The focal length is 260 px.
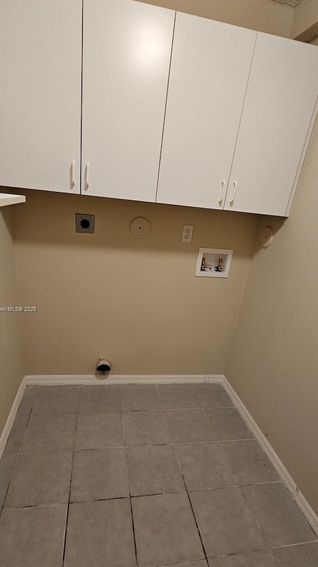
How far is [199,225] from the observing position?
1845 mm

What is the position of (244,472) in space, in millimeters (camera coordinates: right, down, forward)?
(518, 1156, 1467)

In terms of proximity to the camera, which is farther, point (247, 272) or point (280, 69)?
point (247, 272)

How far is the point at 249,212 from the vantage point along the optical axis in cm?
165

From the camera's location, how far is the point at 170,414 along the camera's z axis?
6.01 ft

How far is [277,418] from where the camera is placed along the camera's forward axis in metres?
1.57

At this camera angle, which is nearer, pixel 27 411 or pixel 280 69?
pixel 280 69

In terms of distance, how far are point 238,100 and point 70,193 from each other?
994mm

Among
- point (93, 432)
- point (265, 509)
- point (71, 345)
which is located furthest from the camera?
point (71, 345)

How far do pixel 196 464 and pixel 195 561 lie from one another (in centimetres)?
47

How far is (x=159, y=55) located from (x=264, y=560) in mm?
2373

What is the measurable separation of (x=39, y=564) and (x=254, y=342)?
5.57 feet

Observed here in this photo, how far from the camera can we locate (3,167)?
51.1 inches

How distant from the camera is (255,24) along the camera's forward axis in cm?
162

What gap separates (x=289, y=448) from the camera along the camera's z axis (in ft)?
4.75

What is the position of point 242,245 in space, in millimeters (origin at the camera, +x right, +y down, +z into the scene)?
(614, -262, 1971)

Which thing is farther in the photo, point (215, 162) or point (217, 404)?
point (217, 404)

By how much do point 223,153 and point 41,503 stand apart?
6.69 ft

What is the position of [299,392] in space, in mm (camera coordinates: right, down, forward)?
(796, 627, 1430)

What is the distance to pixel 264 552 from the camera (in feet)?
3.59

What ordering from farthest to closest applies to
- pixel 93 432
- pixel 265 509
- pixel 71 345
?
pixel 71 345 > pixel 93 432 > pixel 265 509

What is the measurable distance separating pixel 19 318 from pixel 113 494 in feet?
4.12

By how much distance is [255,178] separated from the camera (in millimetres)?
1573
